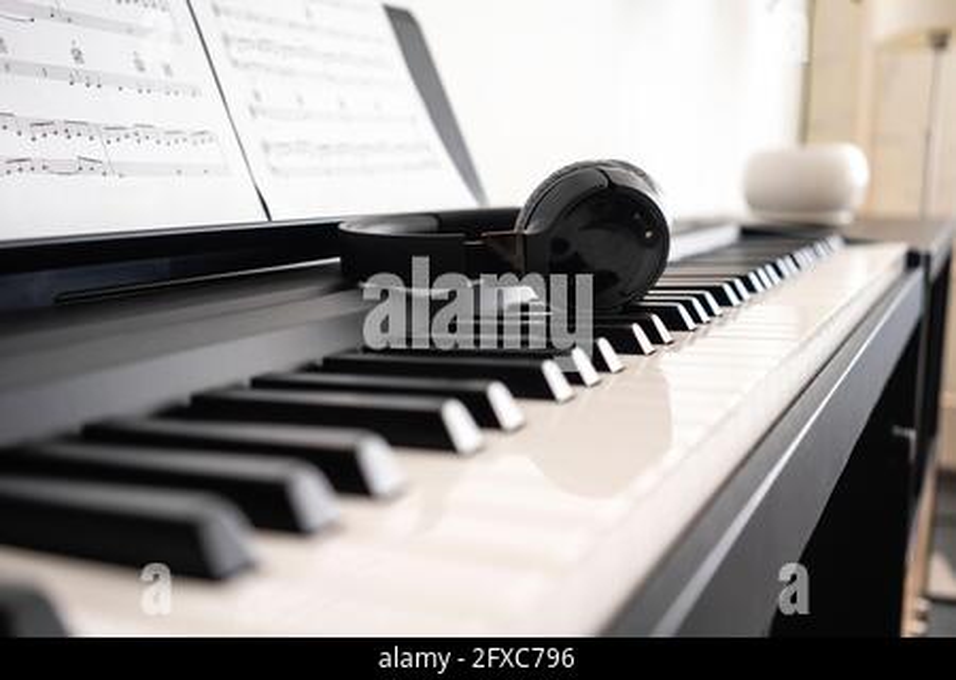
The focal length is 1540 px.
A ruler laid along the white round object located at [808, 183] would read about 12.3 cm.
